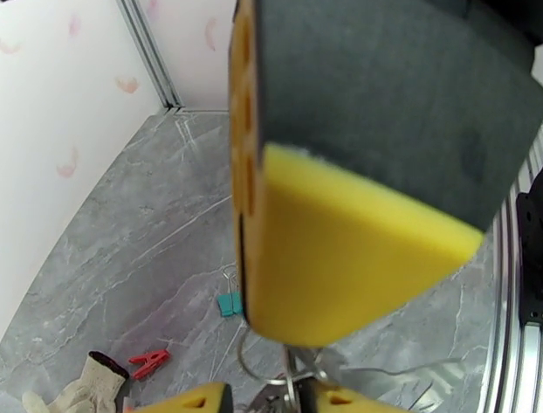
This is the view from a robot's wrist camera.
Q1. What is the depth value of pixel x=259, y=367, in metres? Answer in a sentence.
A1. From where the picture was taken, pixel x=259, y=367 is about 0.380 metres away.

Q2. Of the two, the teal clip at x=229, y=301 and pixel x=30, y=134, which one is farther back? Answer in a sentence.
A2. When the teal clip at x=229, y=301 and pixel x=30, y=134 are compared by camera distance, the farther is pixel x=30, y=134.

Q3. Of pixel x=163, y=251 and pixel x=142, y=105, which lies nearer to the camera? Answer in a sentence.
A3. Out of pixel x=163, y=251 and pixel x=142, y=105, closest to the camera is pixel x=163, y=251.

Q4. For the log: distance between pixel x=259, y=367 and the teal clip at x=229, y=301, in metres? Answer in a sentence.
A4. The real-world distance between pixel x=259, y=367 and the teal clip at x=229, y=301 is approximately 0.090 metres.

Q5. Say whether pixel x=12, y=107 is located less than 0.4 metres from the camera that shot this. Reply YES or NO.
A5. NO

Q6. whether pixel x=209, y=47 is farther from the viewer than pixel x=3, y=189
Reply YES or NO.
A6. YES

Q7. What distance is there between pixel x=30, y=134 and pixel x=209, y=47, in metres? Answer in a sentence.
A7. A straight line from pixel x=30, y=134 to pixel x=209, y=47 would be 0.408 metres long.

